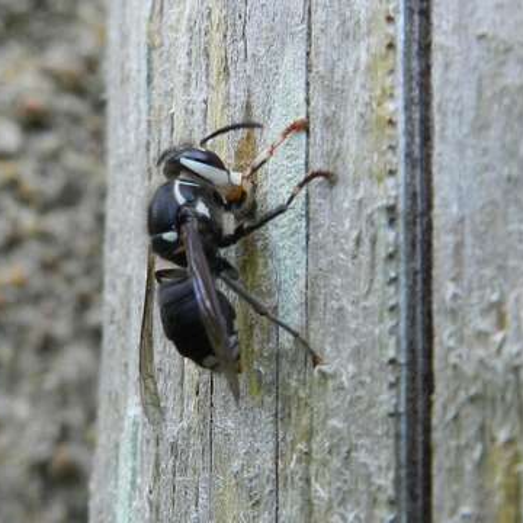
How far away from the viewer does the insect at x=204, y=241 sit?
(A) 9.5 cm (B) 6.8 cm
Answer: (A)
